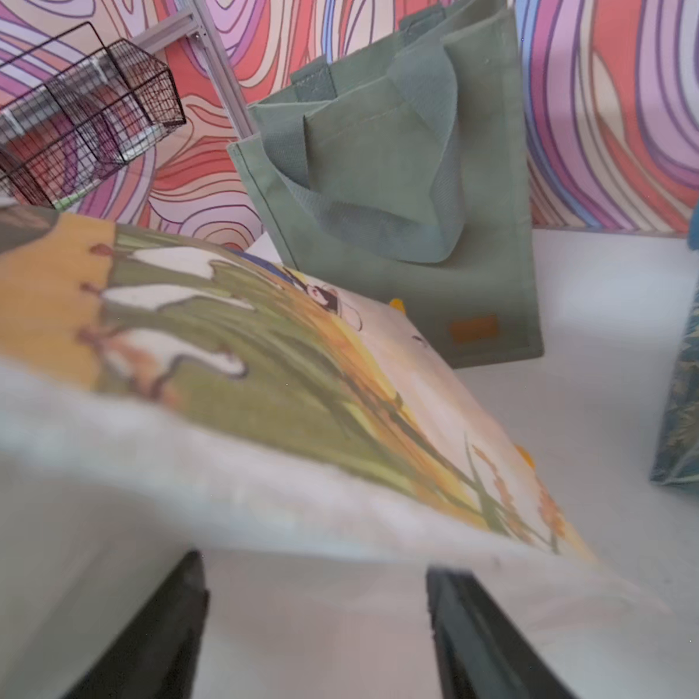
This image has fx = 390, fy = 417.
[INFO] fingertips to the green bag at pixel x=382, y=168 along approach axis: 0.32 meters
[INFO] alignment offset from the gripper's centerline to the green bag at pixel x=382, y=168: 0.05 meters to the right, then 0.07 meters up
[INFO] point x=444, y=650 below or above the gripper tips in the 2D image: below
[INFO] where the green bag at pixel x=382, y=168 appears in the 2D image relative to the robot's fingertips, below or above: above
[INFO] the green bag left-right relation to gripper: right
